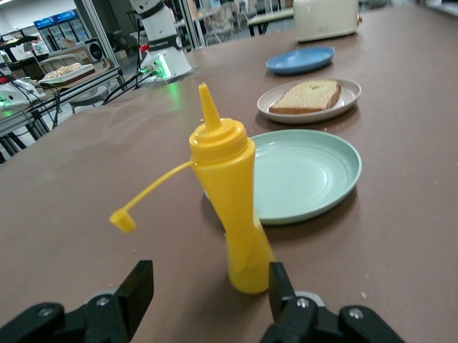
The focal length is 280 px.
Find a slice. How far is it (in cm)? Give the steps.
Pixel: (312, 96)
Edges: (279, 99), (340, 93)
Size in the image = √((340 - 279)² + (99 - 93)²) = 61 px
Actual size ≈ 11.7 cm
Distance from the camera = focal length × actual size / size in the image = 280 × 11.7 / 61 = 53.7 cm
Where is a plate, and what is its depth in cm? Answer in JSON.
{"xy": [308, 169], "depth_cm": 36.9}
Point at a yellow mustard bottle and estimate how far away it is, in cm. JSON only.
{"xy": [222, 146], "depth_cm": 16.3}
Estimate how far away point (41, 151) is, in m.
0.70
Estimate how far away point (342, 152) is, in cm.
36.6
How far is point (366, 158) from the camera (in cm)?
36.9
